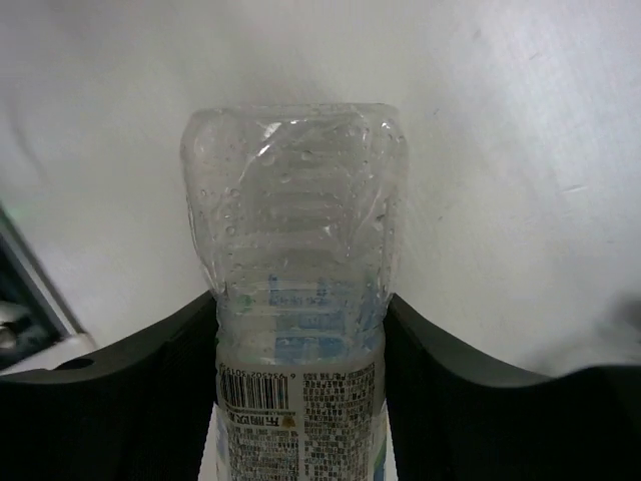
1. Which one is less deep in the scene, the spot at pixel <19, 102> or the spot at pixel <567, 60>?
spot at pixel <567, 60>
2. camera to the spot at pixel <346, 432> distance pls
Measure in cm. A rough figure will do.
10
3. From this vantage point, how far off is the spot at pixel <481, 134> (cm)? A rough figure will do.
17
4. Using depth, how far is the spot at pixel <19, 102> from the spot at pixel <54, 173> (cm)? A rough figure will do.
4
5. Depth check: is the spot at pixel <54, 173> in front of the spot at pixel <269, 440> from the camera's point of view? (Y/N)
N
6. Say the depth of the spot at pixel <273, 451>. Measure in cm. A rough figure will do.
10
